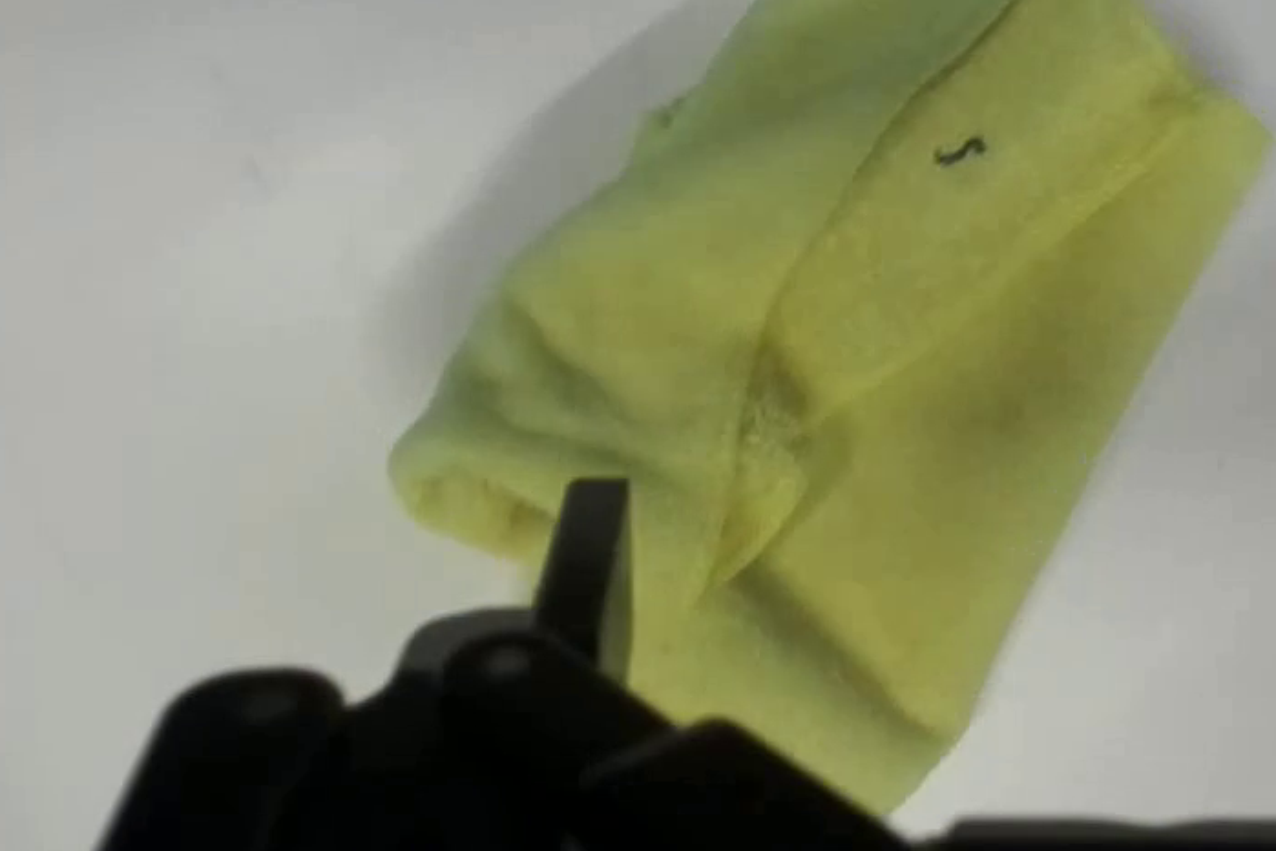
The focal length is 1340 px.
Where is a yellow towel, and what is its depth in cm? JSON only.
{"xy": [846, 316], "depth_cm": 29.3}
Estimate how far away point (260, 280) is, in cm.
31.9
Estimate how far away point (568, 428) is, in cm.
28.6
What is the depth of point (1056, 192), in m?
0.291
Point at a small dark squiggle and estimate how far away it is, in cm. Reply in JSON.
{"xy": [961, 152], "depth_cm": 27.5}
